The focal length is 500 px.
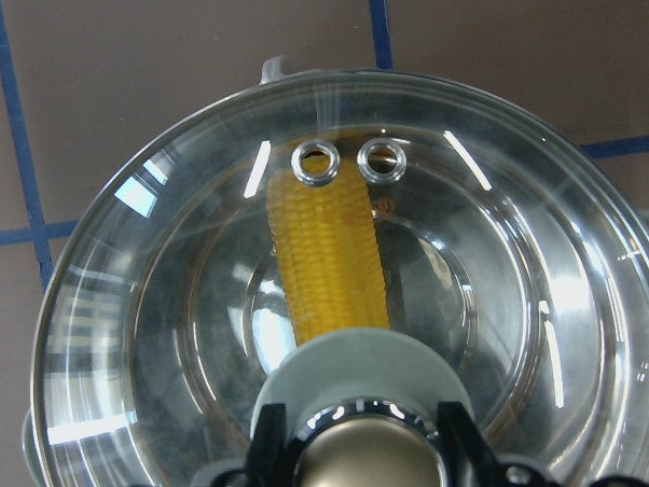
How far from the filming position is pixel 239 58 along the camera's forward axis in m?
0.31

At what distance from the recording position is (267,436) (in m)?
0.13

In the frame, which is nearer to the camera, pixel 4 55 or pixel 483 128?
pixel 483 128

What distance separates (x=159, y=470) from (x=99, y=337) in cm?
6.8

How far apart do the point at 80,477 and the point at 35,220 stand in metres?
0.20

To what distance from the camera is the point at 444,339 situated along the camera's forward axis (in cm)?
28.9

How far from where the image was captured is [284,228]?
0.23 meters

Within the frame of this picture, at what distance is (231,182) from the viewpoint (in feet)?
0.71

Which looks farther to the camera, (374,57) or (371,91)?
(374,57)

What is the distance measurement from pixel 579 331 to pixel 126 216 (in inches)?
7.99

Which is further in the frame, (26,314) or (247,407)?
(26,314)

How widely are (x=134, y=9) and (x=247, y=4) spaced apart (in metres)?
0.07

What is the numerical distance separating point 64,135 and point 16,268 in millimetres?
97

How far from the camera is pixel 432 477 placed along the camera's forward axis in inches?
5.24

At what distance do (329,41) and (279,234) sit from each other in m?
0.14

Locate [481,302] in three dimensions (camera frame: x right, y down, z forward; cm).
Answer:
(8.8, 3.3, 28.0)

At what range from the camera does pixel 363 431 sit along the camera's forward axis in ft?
0.44

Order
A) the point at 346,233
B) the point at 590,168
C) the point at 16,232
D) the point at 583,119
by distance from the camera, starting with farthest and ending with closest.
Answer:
the point at 16,232, the point at 583,119, the point at 346,233, the point at 590,168

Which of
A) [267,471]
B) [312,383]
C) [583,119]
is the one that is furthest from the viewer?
[583,119]

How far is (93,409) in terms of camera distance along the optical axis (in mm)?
205

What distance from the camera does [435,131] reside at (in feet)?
0.67

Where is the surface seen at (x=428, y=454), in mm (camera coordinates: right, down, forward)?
(28, 57, 134)

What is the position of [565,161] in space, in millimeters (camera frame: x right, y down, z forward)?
(91, -31, 188)
